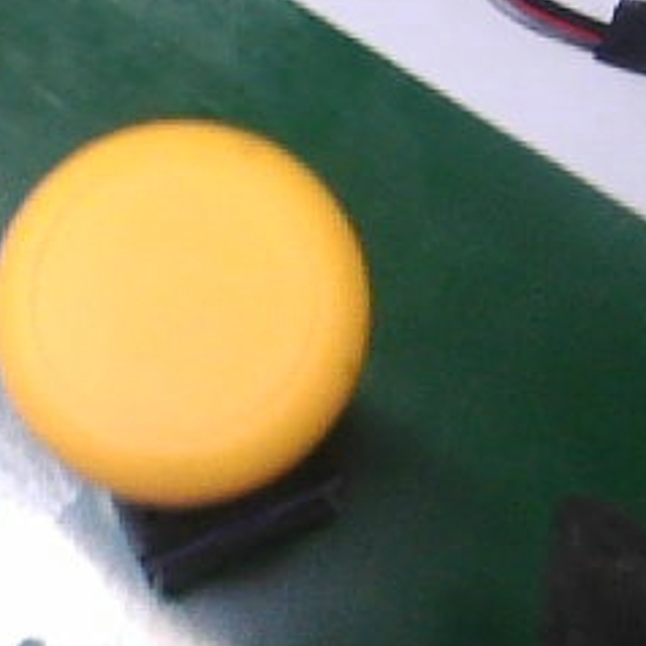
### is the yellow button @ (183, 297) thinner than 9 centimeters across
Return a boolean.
True

